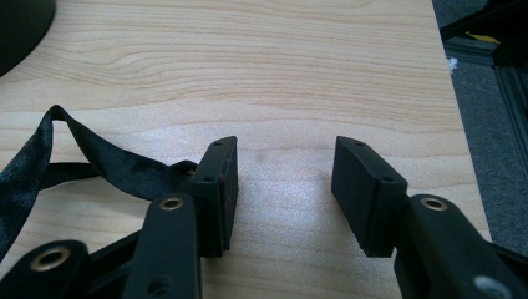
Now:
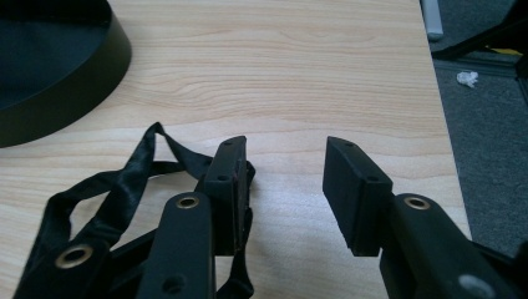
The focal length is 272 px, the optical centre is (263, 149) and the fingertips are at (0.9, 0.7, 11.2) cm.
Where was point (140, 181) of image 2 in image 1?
[30, 189]
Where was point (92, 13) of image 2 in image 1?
out of view
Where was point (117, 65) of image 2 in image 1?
[33, 25]
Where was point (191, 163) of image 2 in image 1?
[112, 165]
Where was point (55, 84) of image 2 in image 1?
out of view
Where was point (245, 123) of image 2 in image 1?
[202, 109]
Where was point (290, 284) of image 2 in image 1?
out of view
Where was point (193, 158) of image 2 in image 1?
[117, 157]
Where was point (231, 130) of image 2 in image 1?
[181, 117]
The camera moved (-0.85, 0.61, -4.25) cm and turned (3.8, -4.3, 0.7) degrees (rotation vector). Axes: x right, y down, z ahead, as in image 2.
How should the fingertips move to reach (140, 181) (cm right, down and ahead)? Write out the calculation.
In image 1: (30, 189)
Lens distortion: small
Corrected for the turn = (30, 189) rotated by (-3.8, 4.3, -0.7) degrees = (61, 207)
Parallax in x = 61 - 140 = -79 px
Pixels from centre = 61 - 263 = -202 px
Depth = (focal length * move right - pixels from centre * move ahead) / parallax = (272 * (-0.85) - (-202) * (-4.25)) / (-79) = (-231.2 - 858.5) / (-79) = -1089.7 / (-79) = 13.8 cm
Right of the camera = (x - centre x) * depth / focal length = (140 - 263) * 13.8 / 272 = -6.2 cm
Down from the camera = (y - centre y) * depth / focal length = (181 - 149) * 13.8 / 272 = 1.6 cm
Offset = (right, down, depth) - fingertips = (-6.2, 1.6, 13.8) - (0.9, 0.7, 11.2) = (-7.1, 0.9, 2.6) cm
Would the fingertips close on that exact spot? no
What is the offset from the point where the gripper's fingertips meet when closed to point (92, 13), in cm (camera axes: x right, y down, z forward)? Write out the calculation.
In image 1: out of view, so can't triangulate
Depth by eye ≈ 25.3 cm
Right of the camera ≈ -16.1 cm
Down from the camera ≈ -12.8 cm
Offset = (right, down, depth) - fingertips = (-16.1, -12.8, 25.3) - (0.9, 0.7, 11.2) = (-17.0, -13.5, 14.1) cm
Would the fingertips close on that exact spot? no
